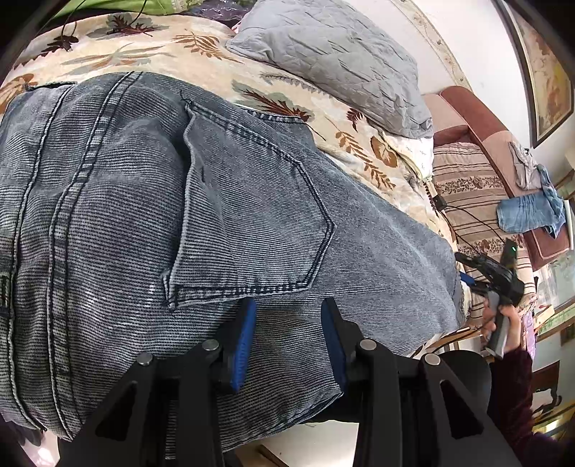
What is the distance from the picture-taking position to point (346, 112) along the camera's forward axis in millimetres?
458

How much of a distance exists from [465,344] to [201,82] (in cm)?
150.6

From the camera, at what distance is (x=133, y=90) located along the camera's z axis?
75 mm

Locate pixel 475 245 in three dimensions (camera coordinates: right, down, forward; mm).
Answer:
(622, -1, 531)

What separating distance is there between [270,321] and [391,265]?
14.5 centimetres

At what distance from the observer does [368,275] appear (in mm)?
177

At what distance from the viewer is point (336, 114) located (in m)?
0.403

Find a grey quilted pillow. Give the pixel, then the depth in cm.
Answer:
[334,61], 35.9 cm

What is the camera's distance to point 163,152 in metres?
0.083

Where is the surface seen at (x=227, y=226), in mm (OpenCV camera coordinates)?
(-30, -10, 109)

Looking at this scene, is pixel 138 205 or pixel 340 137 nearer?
pixel 138 205

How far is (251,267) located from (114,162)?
85mm

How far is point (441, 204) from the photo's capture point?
22.49 inches

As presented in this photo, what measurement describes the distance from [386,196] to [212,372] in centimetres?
34.9

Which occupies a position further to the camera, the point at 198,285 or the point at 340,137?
the point at 340,137

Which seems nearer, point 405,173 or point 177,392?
point 177,392

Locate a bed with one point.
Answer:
(143, 54)

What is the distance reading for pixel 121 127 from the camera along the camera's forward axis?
7.3 cm

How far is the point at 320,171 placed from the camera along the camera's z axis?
180 mm
